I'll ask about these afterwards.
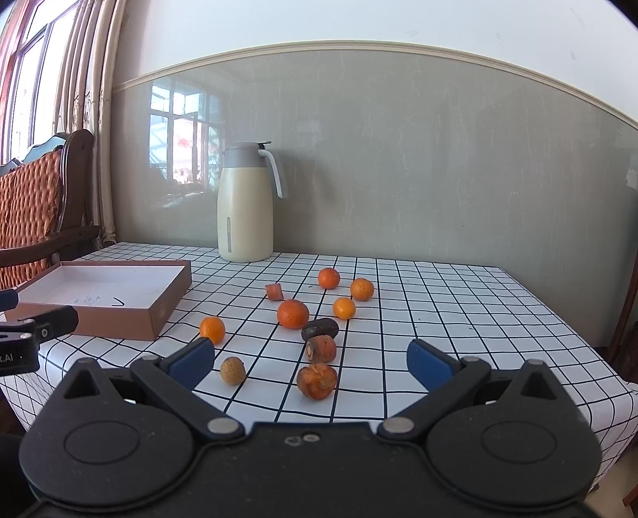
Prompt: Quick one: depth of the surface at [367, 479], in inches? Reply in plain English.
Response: The distance between the camera and the surface at [367, 479] comes out to 1.7in.

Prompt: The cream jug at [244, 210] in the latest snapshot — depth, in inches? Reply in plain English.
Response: Relative to the camera, the cream jug at [244, 210] in the latest snapshot sits at a depth of 25.3in.

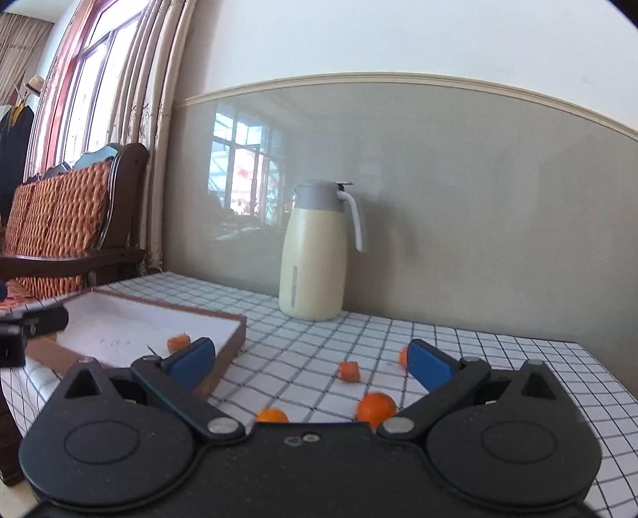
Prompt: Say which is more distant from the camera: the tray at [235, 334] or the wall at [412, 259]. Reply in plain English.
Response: From the camera's viewpoint, the farther of the tray at [235, 334] and the wall at [412, 259] is the wall.

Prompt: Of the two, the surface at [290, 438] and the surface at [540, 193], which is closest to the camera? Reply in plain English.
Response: In this photo, of the surface at [290, 438] and the surface at [540, 193], the one closer to the camera is the surface at [290, 438].

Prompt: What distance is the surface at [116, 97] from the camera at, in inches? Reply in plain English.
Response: The distance from the camera to the surface at [116, 97] is 32.0in.

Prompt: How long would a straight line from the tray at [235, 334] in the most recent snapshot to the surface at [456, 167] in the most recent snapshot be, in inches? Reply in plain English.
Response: The direct distance between the tray at [235, 334] in the most recent snapshot and the surface at [456, 167] in the most recent snapshot works out to 21.9in.

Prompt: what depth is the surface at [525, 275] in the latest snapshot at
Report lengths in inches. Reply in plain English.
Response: The distance from the camera to the surface at [525, 275] in the latest snapshot is 21.4in.

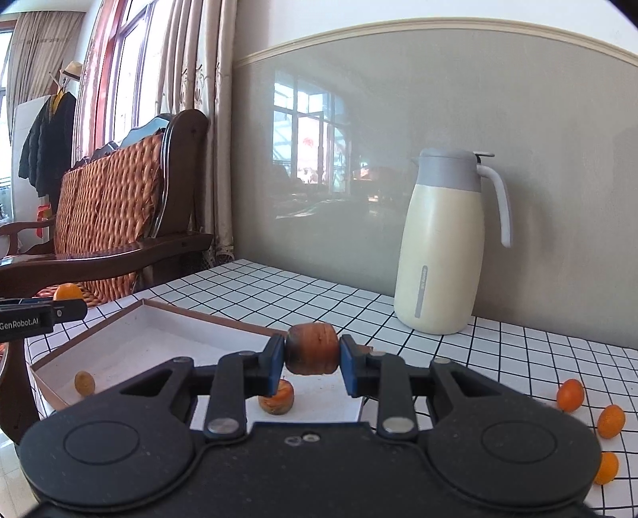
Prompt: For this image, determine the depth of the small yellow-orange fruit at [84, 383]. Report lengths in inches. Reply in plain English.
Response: Seen from the camera, the small yellow-orange fruit at [84, 383] lies at a depth of 9.3in.

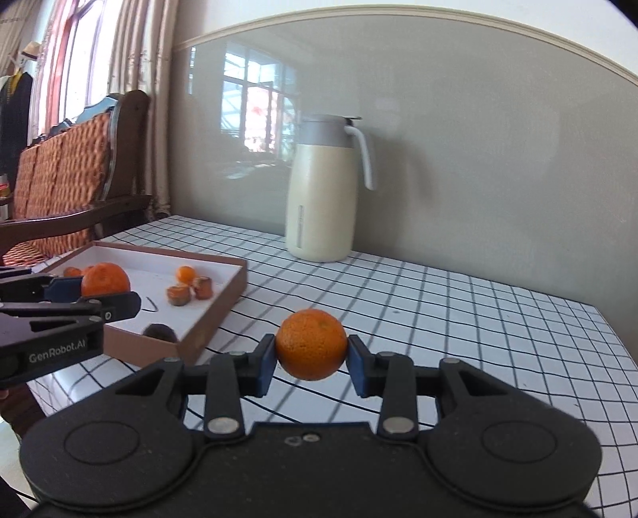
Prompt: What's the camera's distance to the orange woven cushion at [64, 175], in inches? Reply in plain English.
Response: The photo places the orange woven cushion at [64, 175] at a depth of 31.4in.

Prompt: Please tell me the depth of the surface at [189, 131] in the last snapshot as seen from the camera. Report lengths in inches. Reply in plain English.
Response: The depth of the surface at [189, 131] in the last snapshot is 30.3in.

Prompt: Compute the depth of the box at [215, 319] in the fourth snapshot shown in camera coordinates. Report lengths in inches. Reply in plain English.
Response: The camera is separated from the box at [215, 319] in the fourth snapshot shown by 13.4in.

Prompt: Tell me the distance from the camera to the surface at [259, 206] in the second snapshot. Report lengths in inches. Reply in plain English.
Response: The distance from the camera to the surface at [259, 206] in the second snapshot is 29.9in.

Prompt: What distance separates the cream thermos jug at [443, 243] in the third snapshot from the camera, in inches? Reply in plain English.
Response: In camera coordinates, the cream thermos jug at [443, 243] in the third snapshot has a depth of 15.2in.

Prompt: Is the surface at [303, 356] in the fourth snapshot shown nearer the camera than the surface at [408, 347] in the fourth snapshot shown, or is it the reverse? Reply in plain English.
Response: From the camera's viewpoint, the closer of the surface at [303, 356] in the fourth snapshot shown and the surface at [408, 347] in the fourth snapshot shown is the surface at [303, 356] in the fourth snapshot shown.

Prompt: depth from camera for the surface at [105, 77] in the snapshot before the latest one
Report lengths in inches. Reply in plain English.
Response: The surface at [105, 77] in the snapshot before the latest one has a depth from the camera of 54.9in.

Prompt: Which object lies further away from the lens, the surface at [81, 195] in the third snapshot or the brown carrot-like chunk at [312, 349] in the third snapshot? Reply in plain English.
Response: Between the brown carrot-like chunk at [312, 349] in the third snapshot and the surface at [81, 195] in the third snapshot, the one that lies farther from the camera is the surface at [81, 195] in the third snapshot.

